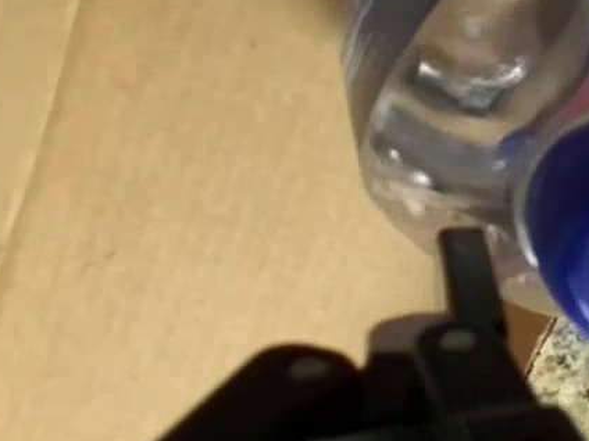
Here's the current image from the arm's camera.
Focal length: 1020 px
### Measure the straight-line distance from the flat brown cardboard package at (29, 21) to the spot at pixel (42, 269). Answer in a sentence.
The flat brown cardboard package at (29, 21) and the spot at pixel (42, 269) sit about 0.09 metres from each other.

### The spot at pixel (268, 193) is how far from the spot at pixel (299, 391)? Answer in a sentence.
The distance separating the spot at pixel (299, 391) and the spot at pixel (268, 193) is roughly 0.22 metres.

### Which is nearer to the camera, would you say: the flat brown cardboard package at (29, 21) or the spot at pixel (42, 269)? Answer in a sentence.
From the camera's viewpoint, the closer of the flat brown cardboard package at (29, 21) and the spot at pixel (42, 269) is the flat brown cardboard package at (29, 21).

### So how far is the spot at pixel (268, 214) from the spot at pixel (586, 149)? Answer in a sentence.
The spot at pixel (268, 214) and the spot at pixel (586, 149) are 0.20 metres apart.

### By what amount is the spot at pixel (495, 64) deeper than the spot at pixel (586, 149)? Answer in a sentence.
The spot at pixel (495, 64) sits deeper in the scene than the spot at pixel (586, 149), by 0.04 metres.

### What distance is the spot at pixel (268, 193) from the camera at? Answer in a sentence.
Looking through the camera, the spot at pixel (268, 193) is about 0.33 metres away.

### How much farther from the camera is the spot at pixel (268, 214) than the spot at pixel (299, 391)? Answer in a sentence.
The camera's distance to the spot at pixel (268, 214) is greater than its distance to the spot at pixel (299, 391) by 0.22 metres.

